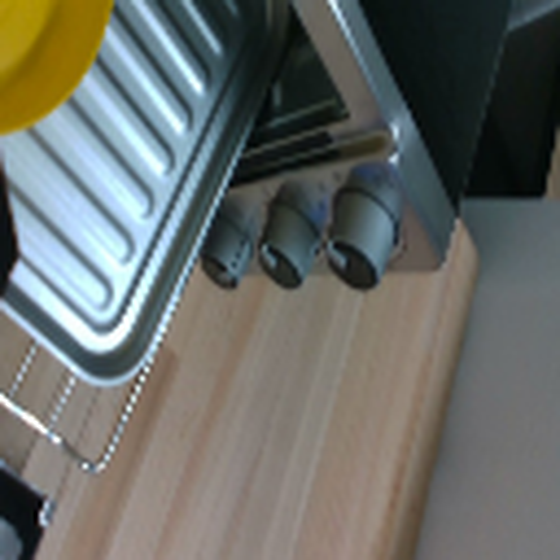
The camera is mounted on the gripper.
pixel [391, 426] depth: 0.571 metres
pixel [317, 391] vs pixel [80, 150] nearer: Pixel [80, 150]
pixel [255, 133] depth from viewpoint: 0.334 metres
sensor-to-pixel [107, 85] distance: 0.292 metres
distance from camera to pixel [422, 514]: 0.600 metres
